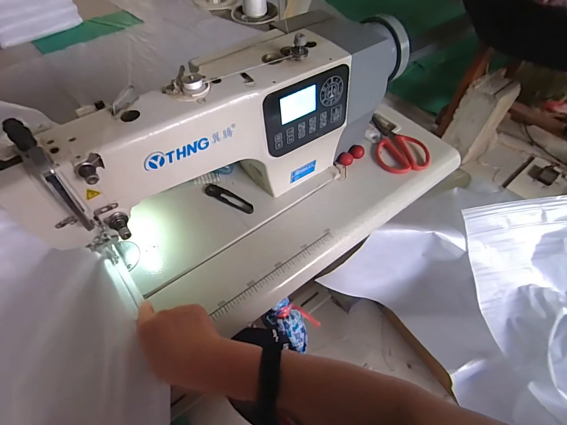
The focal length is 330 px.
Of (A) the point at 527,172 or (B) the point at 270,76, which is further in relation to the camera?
(A) the point at 527,172

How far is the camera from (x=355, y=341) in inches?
46.31

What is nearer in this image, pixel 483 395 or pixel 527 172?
pixel 483 395

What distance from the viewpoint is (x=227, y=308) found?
47.7 cm

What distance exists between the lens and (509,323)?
65.0 cm

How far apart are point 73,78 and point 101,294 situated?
2106 mm

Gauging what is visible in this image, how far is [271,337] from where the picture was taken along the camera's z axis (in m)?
0.641

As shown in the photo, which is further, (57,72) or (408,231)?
(57,72)

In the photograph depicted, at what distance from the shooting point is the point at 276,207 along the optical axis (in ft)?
1.898

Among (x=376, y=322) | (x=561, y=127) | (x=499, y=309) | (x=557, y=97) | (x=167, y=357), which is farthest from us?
(x=557, y=97)

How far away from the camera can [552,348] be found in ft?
1.982

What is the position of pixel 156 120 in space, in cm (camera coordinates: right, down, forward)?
(-14.7, -10.6, 37.3)

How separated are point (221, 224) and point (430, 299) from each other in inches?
20.03

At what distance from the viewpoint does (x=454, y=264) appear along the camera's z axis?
687 millimetres

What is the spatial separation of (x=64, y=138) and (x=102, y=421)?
1.055ft

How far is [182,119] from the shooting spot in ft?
1.233

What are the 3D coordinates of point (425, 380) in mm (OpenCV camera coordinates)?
(465, 547, 1111)

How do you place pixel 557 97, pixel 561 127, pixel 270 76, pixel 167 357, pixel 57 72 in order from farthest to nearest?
pixel 57 72
pixel 557 97
pixel 561 127
pixel 270 76
pixel 167 357

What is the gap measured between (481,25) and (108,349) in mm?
1585

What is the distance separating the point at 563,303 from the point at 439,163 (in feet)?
1.219

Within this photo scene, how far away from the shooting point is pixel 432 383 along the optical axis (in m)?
1.109

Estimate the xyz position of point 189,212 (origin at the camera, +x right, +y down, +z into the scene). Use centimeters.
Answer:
(-16.4, 0.0, 57.3)

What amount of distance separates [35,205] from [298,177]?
38.5 cm
